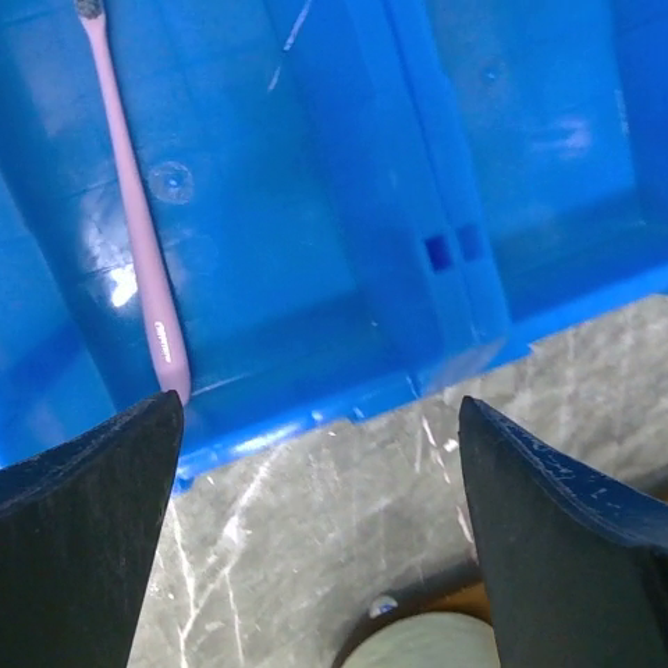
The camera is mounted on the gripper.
I want to know how far the blue bin at <425, 167> is from the camera. In mm, please. Use a full sentence. The range from the camera to the blue bin at <425, 167> is 169 mm.
Which way, and how far, should the hand shift sideways to be centered on the pinkish toothbrush at <137, 209> (mm)? Use a full sentence. The sideways correction needed to align the end effector with the pinkish toothbrush at <137, 209> is 83 mm left.
can u tell if the blue bin at <425, 167> is left or right of gripper
Tell me briefly. The blue bin at <425, 167> lies to the gripper's right.
How much does the wrist need to advance for the fingertips to be even with the pinkish toothbrush at <137, 209> (mm)? Use a full sentence. Along where the gripper points, the separation between its tips and the pinkish toothbrush at <137, 209> is 121 mm.
